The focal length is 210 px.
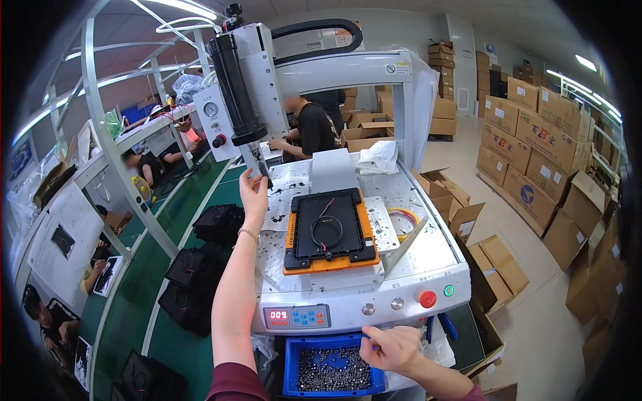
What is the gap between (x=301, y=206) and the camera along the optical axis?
0.424 m

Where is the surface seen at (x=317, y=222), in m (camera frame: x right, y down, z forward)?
(-0.005, 0.017, 0.374)

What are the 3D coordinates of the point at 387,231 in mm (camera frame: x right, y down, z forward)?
(119, 34, 349)

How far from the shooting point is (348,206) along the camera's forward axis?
393 millimetres

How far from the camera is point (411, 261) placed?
33.8cm

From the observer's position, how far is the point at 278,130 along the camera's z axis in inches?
17.74

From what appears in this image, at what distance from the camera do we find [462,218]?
0.887 metres

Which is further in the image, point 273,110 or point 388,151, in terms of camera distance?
point 388,151

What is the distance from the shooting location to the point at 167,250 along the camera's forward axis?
2.228 ft

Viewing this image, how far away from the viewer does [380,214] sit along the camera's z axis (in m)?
0.387

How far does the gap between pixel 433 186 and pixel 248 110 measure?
1055 mm

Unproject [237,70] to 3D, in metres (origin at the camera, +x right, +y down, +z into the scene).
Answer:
(-0.167, -0.286, 0.313)

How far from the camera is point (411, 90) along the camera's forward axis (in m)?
0.457

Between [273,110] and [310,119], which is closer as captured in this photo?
[273,110]

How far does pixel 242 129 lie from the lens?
1.263 ft

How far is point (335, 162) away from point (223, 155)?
0.337 m

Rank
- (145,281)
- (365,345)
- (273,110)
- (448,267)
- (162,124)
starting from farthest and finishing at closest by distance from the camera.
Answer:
(145,281), (162,124), (273,110), (448,267), (365,345)

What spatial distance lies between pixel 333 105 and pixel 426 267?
2.172 metres

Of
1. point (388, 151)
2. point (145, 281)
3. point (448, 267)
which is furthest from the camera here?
point (145, 281)

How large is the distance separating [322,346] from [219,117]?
0.637 metres

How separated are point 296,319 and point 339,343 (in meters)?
0.134

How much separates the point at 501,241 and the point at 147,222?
6.313ft
